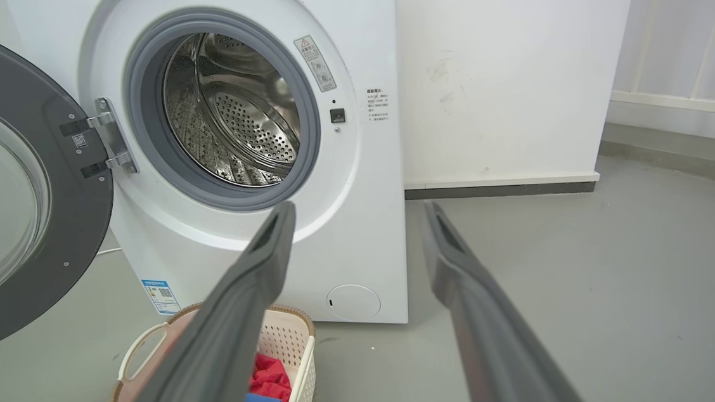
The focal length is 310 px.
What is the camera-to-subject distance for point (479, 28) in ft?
2.939

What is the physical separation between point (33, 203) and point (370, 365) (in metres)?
0.641

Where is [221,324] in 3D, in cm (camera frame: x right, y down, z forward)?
(-3.0, 2.7, 6.8)

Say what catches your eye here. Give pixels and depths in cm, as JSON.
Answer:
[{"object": "door", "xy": [11, 190], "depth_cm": 42.5}]

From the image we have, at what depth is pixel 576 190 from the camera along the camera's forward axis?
3.646ft

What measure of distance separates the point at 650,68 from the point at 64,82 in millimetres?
1849

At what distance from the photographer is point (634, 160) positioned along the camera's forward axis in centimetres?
126.7

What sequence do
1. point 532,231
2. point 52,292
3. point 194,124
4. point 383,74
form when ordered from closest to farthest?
point 383,74, point 52,292, point 194,124, point 532,231

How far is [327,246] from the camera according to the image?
59.4 cm

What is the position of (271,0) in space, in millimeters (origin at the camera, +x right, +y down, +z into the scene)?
(-117, -274, 414)

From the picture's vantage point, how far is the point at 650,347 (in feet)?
1.972

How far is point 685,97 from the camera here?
1.199m

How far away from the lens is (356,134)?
1.624 ft

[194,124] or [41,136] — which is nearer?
[41,136]

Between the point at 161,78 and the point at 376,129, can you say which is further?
the point at 161,78

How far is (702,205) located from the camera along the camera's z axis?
965 millimetres

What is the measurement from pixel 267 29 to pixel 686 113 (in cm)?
168.5

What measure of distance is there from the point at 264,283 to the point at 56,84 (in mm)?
616
